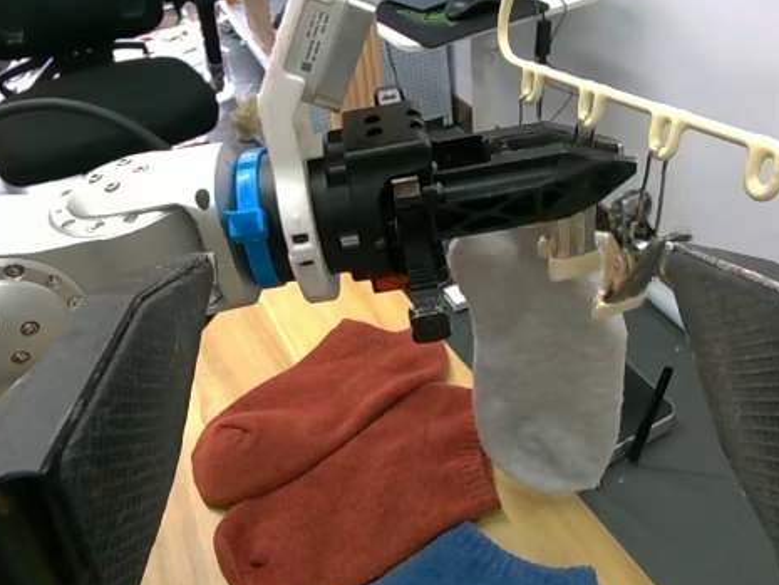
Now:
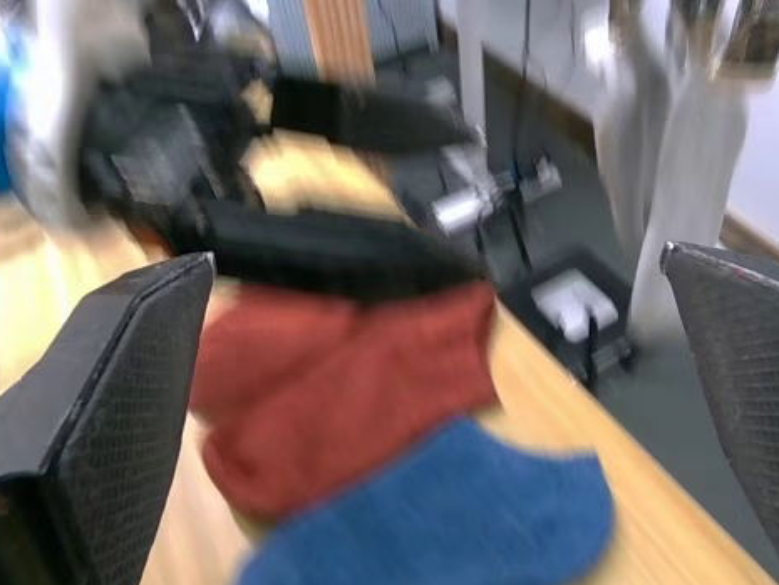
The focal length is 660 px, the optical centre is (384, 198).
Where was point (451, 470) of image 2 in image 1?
[453, 577]
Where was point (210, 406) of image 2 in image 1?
[223, 498]
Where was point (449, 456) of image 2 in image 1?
[451, 563]
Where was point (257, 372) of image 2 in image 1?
[270, 466]
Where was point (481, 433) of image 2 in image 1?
[483, 541]
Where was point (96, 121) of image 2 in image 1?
hidden
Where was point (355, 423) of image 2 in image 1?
[362, 523]
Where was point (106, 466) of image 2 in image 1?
on the gripper
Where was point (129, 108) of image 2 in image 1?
hidden
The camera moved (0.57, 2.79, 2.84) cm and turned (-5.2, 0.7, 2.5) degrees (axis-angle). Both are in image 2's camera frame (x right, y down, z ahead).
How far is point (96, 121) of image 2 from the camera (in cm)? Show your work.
Match in image 1: hidden, so can't triangulate
Depth ≈ 16.8 cm
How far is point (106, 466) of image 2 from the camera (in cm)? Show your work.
Match in image 1: it moves with the camera, so can't triangulate
Depth ≈ 6.7 cm
